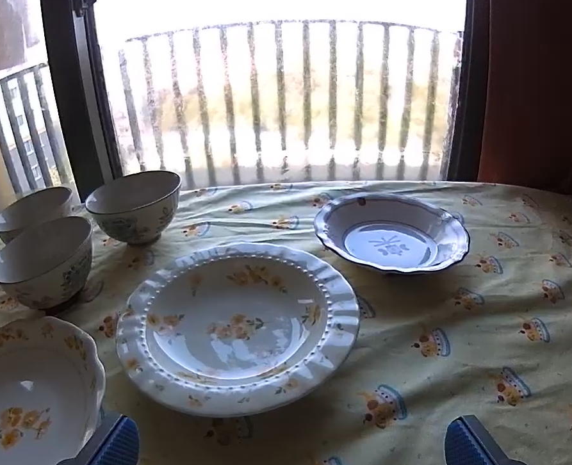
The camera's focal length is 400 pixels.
What is the distance between the camera and pixel (531, 342)? Measure in cm. about 31.3cm
What is the distance between the camera and the yellow printed tablecloth seen at (517, 319)? Measure in cm. about 34.3cm
What is the distance between the camera and pixel (78, 8)? Measure in cm. about 57.6cm
What is the distance between the camera and pixel (127, 0)? Measure in cm. about 63.0cm
